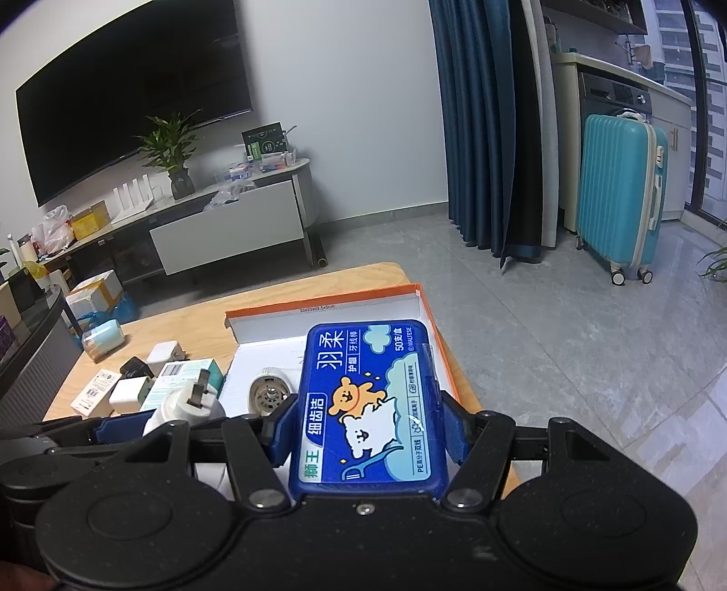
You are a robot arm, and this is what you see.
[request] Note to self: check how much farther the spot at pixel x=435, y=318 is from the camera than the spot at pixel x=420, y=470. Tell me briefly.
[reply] 91.7 cm behind.
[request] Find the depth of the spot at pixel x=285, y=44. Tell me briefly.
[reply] 112.0 cm from the camera.
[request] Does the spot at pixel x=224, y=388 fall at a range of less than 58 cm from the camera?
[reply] Yes.
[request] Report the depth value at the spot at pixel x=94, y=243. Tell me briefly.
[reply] Looks like 111.4 cm.
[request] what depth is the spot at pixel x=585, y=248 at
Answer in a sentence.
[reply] I'd estimate 126.8 cm.
